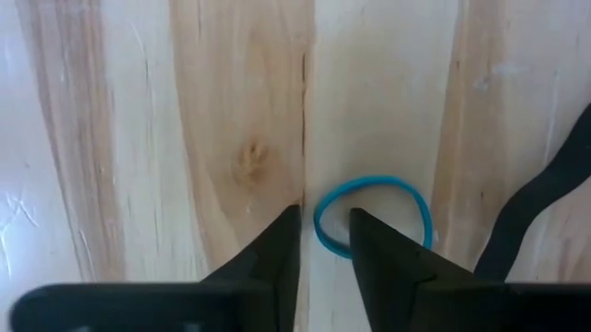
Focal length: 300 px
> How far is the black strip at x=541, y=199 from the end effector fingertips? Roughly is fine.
3 inches.
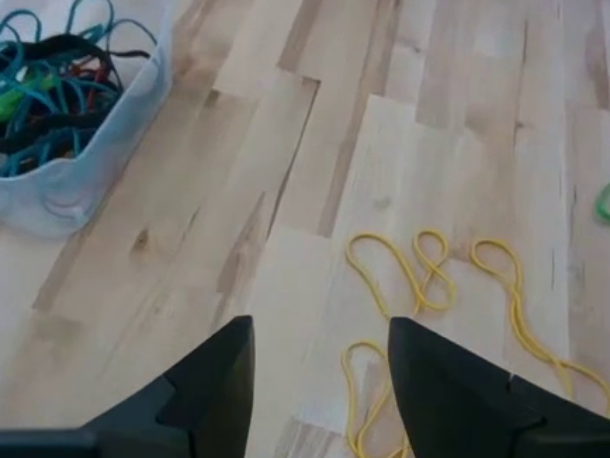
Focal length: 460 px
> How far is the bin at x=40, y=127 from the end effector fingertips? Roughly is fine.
11 inches.
